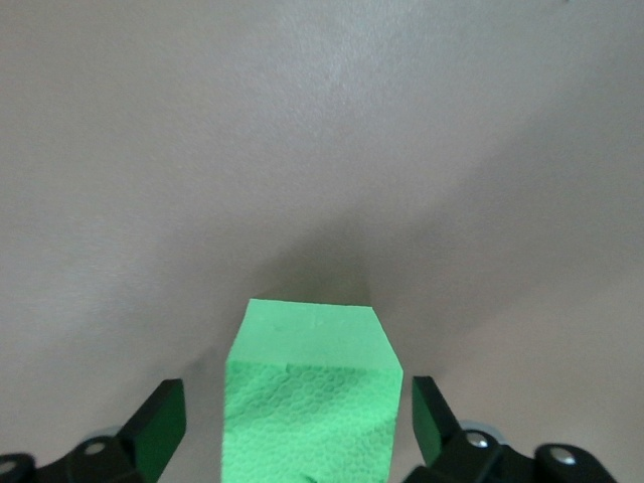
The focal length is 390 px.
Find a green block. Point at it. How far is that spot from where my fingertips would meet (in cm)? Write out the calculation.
Where the fingertips would meet: pixel (298, 384), depth ≈ 16.4 cm
Green block: pixel (314, 372), depth ≈ 12.9 cm
Ahead = object depth - fingertip depth = 12.9 - 16.4 = -3.5 cm
Right of the fingertips ≈ 0.8 cm
Down from the fingertips ≈ -1.7 cm
Distance = sqrt(ahead^2 + right^2 + down^2) = sqrt((-3.5)^2 + 0.8^2 + (-1.7)^2) = 4.0 cm
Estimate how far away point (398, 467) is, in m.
0.206
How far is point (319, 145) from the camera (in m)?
0.174
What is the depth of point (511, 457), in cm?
10.3
